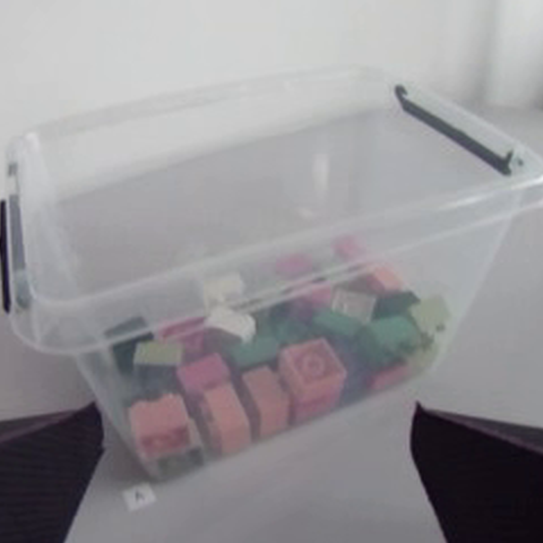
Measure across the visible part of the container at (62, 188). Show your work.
Real span ≈ 23.5 cm
Edge pixels: (237, 84), (321, 417)
Span in pixels = √((321 − 237)² + (417 − 84)²) = 343 px
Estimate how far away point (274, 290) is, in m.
0.201
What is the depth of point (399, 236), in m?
0.216
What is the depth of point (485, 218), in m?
0.231
